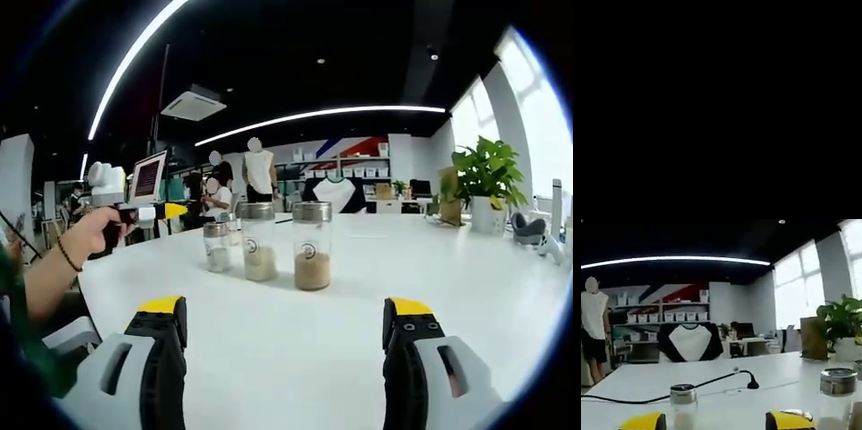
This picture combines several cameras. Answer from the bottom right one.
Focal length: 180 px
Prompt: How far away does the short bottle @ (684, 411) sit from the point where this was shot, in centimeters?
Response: Approx. 24.8 cm

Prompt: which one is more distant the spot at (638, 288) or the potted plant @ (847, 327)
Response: The spot at (638, 288)

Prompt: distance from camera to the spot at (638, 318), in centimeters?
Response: Approx. 453.3 cm

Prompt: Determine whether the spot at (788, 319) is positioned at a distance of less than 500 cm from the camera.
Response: Yes

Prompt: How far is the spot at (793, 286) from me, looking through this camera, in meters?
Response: Approx. 3.445 m

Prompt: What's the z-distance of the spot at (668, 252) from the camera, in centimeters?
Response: Approx. 346.6 cm

